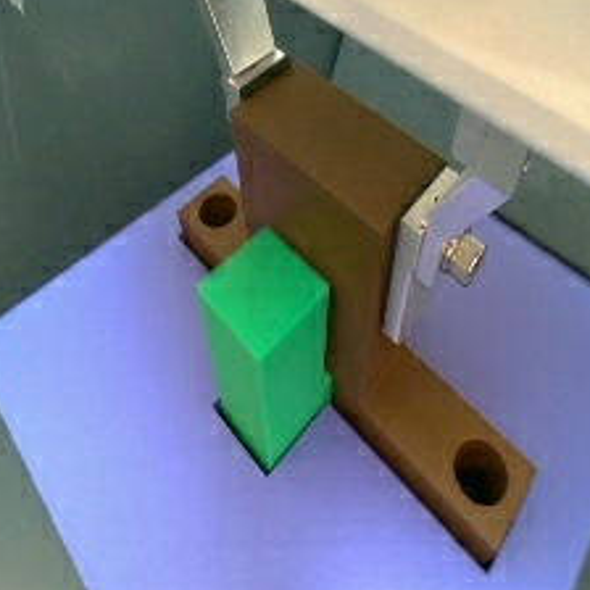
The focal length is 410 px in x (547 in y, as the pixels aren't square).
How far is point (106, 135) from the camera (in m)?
0.269
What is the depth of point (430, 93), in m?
0.329
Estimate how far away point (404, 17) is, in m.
0.071
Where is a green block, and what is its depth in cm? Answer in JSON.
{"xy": [264, 309], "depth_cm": 12.6}
